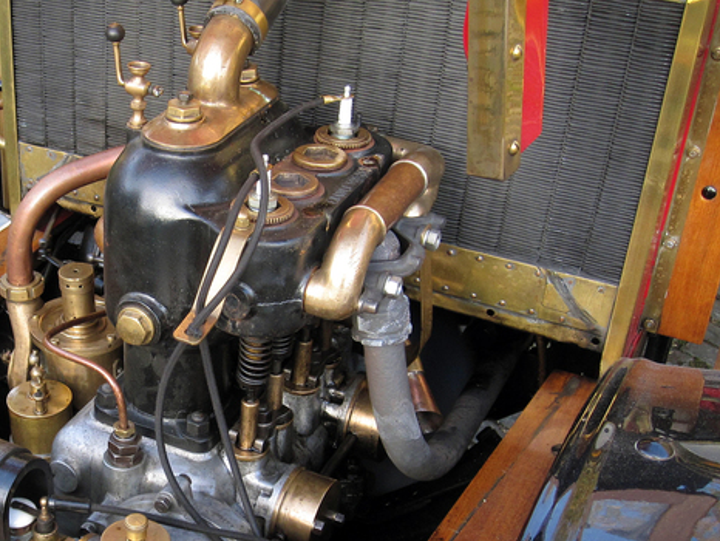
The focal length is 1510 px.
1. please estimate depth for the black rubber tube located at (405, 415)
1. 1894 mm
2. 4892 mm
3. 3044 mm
1.
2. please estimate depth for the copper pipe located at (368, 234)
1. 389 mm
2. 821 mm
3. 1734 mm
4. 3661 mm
3.
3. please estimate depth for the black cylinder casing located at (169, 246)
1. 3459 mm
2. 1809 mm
2.
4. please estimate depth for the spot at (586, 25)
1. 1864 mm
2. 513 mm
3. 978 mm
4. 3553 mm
1.
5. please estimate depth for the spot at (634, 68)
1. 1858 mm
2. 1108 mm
1.
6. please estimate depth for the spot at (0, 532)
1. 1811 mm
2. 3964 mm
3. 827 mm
1.
